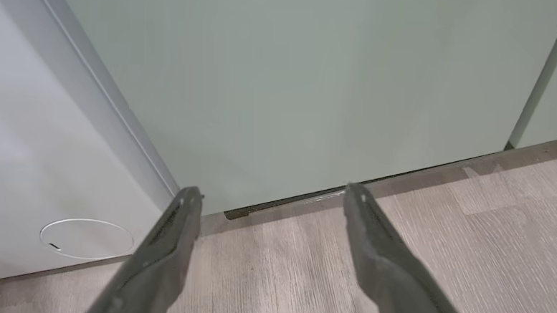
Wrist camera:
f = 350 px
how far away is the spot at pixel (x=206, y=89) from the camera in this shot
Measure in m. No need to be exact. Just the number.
0.29
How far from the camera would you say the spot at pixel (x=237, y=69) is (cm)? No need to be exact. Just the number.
28
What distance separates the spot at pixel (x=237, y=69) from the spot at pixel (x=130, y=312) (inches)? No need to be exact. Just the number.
9
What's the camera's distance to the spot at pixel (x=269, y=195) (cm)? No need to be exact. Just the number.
44
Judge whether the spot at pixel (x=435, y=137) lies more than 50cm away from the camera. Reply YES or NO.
NO
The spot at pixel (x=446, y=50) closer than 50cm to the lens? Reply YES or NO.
YES
